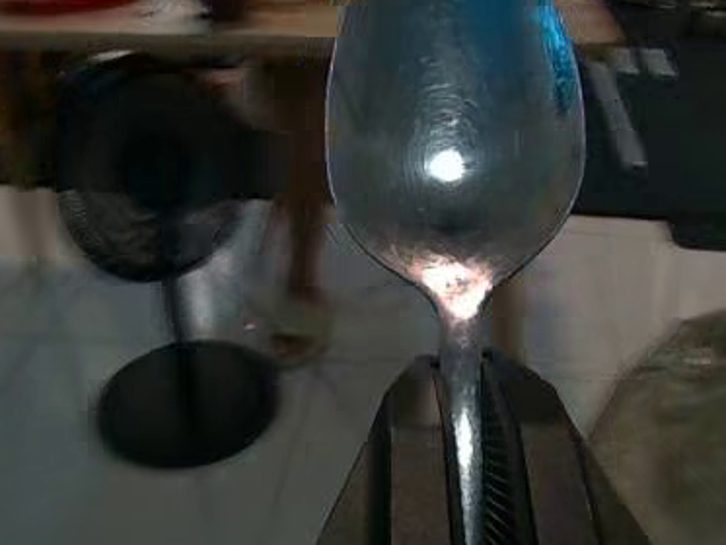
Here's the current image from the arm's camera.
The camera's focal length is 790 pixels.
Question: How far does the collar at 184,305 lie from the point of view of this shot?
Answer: I can't find the collar in this picture.

Question: i need the depth for the spoon at 454,111
Answer: About 122 mm.

